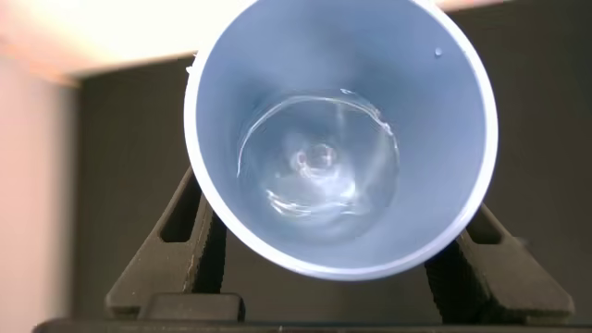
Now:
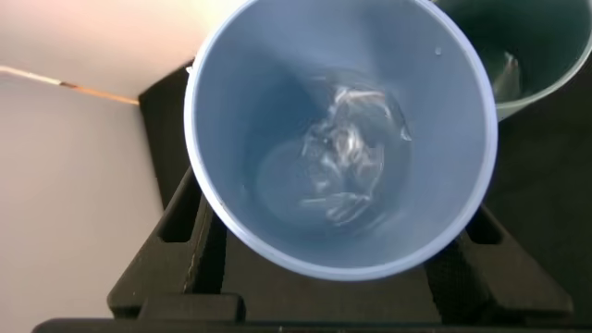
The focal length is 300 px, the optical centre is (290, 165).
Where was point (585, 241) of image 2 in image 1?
hidden
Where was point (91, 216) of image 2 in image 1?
[17, 169]
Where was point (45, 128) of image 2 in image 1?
out of view
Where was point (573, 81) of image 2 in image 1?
hidden
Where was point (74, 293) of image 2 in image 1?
out of view
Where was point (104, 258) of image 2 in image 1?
[18, 211]
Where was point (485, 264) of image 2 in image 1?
on the gripper
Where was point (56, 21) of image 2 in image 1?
out of view
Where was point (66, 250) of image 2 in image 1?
out of view
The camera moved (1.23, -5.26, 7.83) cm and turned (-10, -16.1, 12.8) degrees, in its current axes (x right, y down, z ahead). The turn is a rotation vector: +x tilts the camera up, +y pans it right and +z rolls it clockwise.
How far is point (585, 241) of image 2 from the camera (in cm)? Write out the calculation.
Same point in image 1: hidden, so can't triangulate
Estimated depth ~ 19.7 cm
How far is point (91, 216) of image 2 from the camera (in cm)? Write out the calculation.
Same point in image 1: (17, 169)
Lens distortion: small
Corrected for the turn = (17, 169) rotated by (10, 16.1, -12.8) degrees = (143, 162)
Parallax in y = 162 - 216 = -54 px
Pixels from centre = 162 - 165 = -3 px
Depth = (focal length * move down - pixels from centre * move ahead) / parallax = (300 * (-5.26) - (-3) * 7.83) / (-54) = (-1578 - (-23.49)) / (-54) = -1554.51 / (-54) = 28.8 cm
